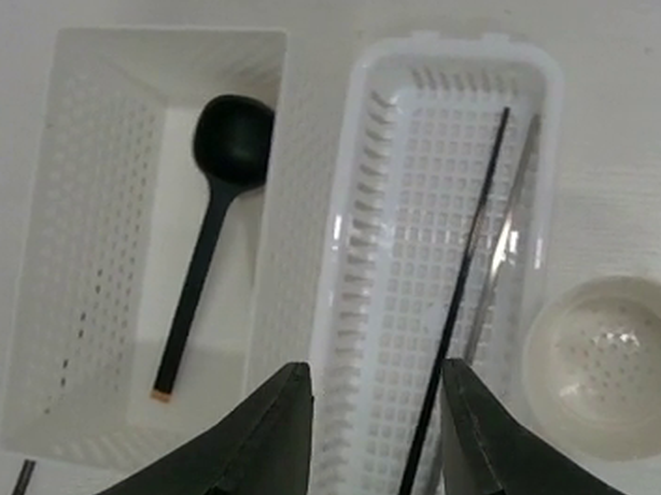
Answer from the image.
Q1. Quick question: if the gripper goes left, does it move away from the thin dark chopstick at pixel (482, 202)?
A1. Yes

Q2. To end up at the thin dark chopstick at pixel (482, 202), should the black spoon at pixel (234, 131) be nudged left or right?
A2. Right

